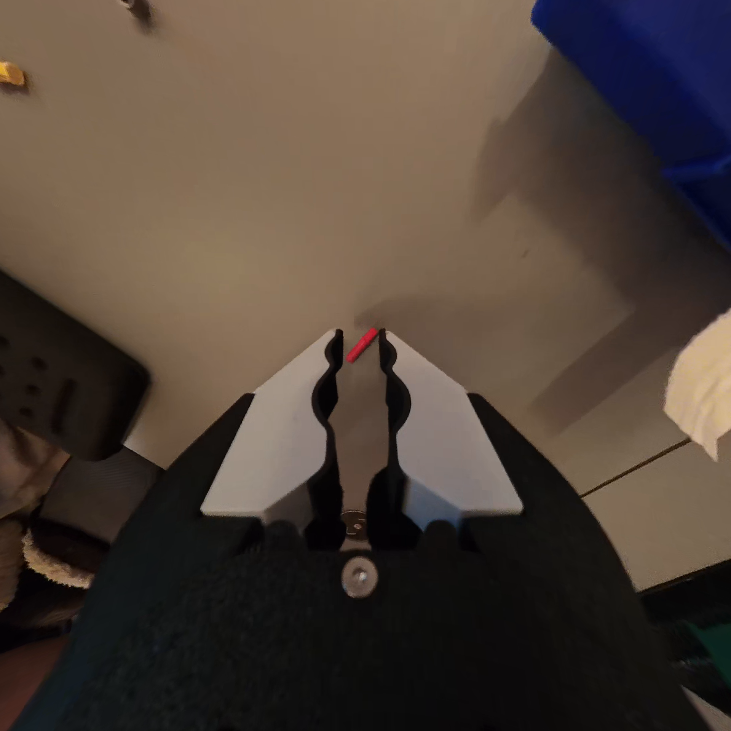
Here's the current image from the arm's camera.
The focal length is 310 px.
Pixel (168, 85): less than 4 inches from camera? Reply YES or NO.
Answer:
NO.
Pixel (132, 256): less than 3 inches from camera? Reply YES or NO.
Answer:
NO.
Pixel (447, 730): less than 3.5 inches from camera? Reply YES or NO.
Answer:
YES.
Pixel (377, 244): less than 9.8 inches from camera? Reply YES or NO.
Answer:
YES.
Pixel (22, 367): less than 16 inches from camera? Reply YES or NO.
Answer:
YES.
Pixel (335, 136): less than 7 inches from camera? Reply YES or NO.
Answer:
YES.
